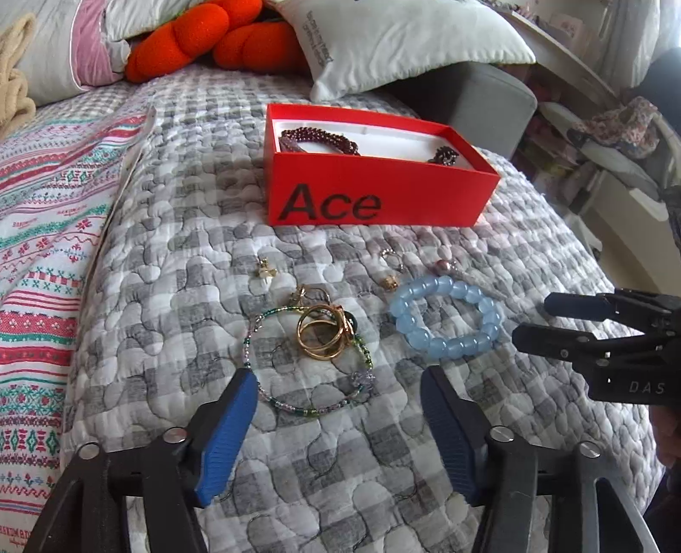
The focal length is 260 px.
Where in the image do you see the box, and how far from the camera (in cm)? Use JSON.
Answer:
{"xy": [375, 191], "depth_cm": 21.1}

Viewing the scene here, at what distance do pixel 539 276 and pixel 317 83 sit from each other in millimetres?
415

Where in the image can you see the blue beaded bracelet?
(447, 317)

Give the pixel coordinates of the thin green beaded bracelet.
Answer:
(307, 362)

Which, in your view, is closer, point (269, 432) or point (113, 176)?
point (269, 432)

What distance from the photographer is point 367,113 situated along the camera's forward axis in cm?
25.0

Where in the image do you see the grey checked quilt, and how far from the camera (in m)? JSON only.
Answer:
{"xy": [340, 446], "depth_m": 0.125}

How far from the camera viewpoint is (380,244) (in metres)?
0.22

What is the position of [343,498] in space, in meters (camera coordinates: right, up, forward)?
(0.001, -0.088, 0.109)

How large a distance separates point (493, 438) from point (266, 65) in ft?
2.24

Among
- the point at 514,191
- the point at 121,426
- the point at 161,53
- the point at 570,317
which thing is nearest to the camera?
the point at 121,426

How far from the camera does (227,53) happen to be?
1.660 ft

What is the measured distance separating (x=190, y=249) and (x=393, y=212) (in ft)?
0.48

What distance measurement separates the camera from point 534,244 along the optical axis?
0.28 meters

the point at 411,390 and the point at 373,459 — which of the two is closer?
the point at 373,459

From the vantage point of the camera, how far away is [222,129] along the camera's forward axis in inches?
11.93

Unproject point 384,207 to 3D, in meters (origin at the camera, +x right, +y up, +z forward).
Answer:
(0.031, 0.058, 0.225)

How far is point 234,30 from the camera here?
493 millimetres

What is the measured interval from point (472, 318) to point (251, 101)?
16.82 inches

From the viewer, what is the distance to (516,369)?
0.17 m

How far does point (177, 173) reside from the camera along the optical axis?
236mm

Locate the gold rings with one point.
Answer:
(321, 334)
